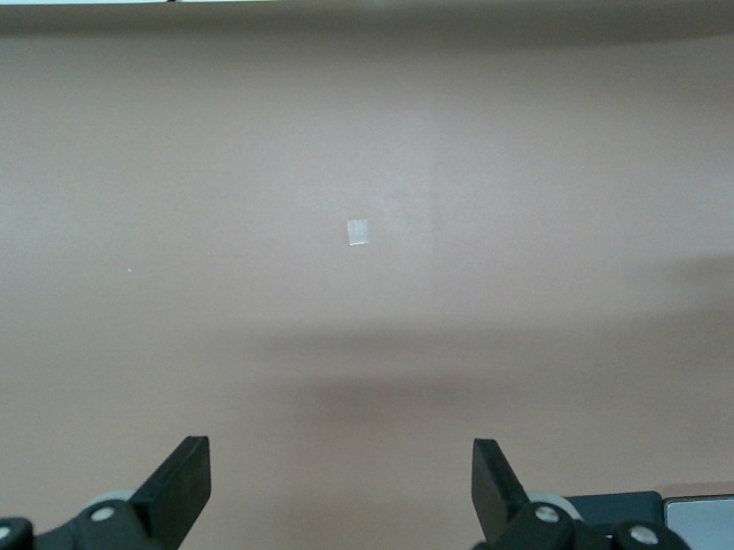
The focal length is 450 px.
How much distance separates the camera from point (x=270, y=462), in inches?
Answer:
The camera is 22 inches from point (x=270, y=462).
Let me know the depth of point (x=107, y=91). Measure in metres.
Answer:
It's about 0.55 metres away.
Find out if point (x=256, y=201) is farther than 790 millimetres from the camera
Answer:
no
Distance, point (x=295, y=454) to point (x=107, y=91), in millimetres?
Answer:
Just about 513 millimetres.
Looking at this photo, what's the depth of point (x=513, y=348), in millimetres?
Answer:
550 millimetres, roughly.
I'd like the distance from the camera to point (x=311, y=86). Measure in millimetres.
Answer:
Depth: 537 millimetres.
